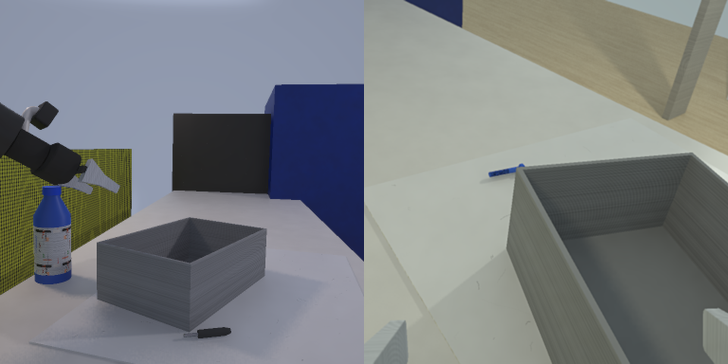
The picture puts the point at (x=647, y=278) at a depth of 35.9 cm.
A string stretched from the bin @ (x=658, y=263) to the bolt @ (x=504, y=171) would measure 18.2 cm.
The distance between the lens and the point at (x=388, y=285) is 31.8 cm.
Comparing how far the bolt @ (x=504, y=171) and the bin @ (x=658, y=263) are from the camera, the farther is the bolt.
